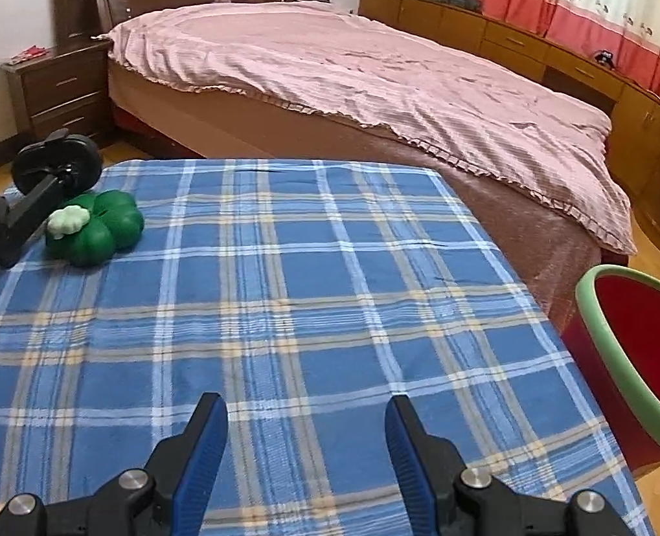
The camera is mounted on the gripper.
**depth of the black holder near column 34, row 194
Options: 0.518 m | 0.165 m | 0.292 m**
0.292 m

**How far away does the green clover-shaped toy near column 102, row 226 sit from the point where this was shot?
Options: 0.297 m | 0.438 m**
0.297 m

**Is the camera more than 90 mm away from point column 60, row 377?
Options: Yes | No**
Yes

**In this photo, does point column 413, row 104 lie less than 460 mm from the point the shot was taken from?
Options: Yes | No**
No

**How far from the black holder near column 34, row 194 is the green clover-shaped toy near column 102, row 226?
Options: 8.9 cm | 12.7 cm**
8.9 cm

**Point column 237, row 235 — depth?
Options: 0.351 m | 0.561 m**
0.351 m

